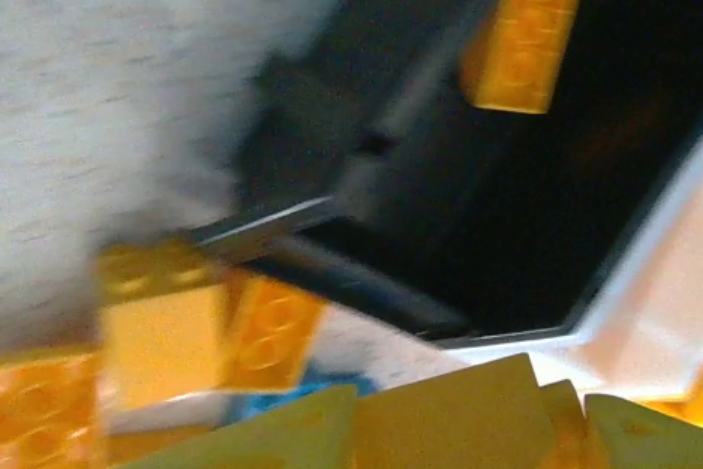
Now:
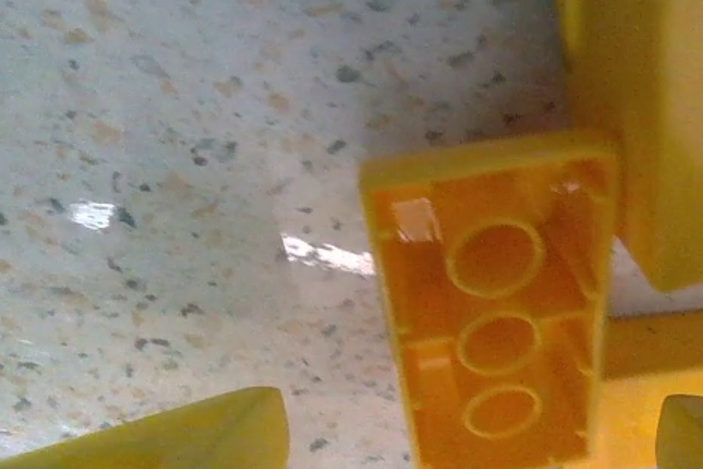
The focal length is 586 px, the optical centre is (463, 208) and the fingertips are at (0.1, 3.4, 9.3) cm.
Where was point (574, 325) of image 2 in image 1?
[85, 434]
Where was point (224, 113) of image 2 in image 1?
out of view
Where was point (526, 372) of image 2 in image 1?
[55, 461]
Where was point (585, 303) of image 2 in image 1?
[88, 422]
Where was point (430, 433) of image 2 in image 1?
out of view
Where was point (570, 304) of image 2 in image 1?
[80, 424]
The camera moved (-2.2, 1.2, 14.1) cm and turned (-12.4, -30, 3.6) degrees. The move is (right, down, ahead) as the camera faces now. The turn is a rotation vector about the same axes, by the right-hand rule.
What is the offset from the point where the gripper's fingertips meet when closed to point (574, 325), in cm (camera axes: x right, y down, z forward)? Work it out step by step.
Match in image 1: (85, 434)
Lens distortion: small
With the camera's turn undone = (85, 434) rotated by (12.4, 30, -3.6) degrees = (451, 283)
Parallax in x = 451 − 574 = -123 px
Pixels from centre = 451 − 463 = -12 px
Depth = (focal length × move right − pixels from centre × move ahead) / parallax = (586 × (-2.2) − (-12) × 14.1) / (-123) = (-1289.2 − (-169.2)) / (-123) = -1120 / (-123) = 9.1 cm
Right of the camera = (x − centre x) × depth / focal length = (574 − 463) × 9.1 / 586 = 1.7 cm
Down from the camera = (y − centre y) × depth / focal length = (325 − 208) × 9.1 / 586 = 1.8 cm
Offset = (right, down, depth) − fingertips = (1.7, 1.8, 9.1) − (0.1, 3.4, 9.3) = (1.6, -1.6, -0.2) cm
Between the fingers? maybe
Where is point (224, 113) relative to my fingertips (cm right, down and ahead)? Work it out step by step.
Match in image 1: out of view, so can't triangulate
Depth ≈ 8.1 cm
Right of the camera = (x − centre x) × depth / focal length = (224 − 463) × 8.1 / 586 = -3.3 cm
Down from the camera = (y − centre y) × depth / focal length = (113 − 208) × 8.1 / 586 = -1.3 cm
Offset = (right, down, depth) − fingertips = (-3.3, -1.3, 8.1) − (0.1, 3.4, 9.3) = (-3.4, -4.7, -1.2) cm
Between the fingers? no
